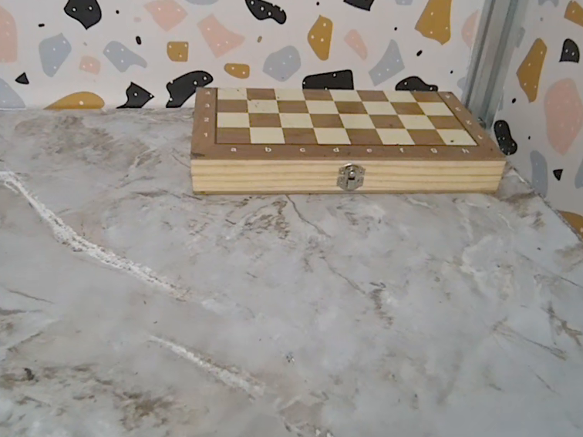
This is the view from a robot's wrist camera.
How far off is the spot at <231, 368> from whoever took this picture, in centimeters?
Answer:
Approximately 26.5 cm.
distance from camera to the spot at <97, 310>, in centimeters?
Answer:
Depth: 29.0 cm.
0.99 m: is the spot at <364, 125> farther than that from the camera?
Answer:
nope
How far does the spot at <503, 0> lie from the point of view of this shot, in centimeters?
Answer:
Roughly 52.2 cm.
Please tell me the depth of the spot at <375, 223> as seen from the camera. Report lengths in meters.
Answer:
It's about 0.373 m away.
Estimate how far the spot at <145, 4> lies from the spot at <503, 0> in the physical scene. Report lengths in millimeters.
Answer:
Roughly 352 mm in a straight line.
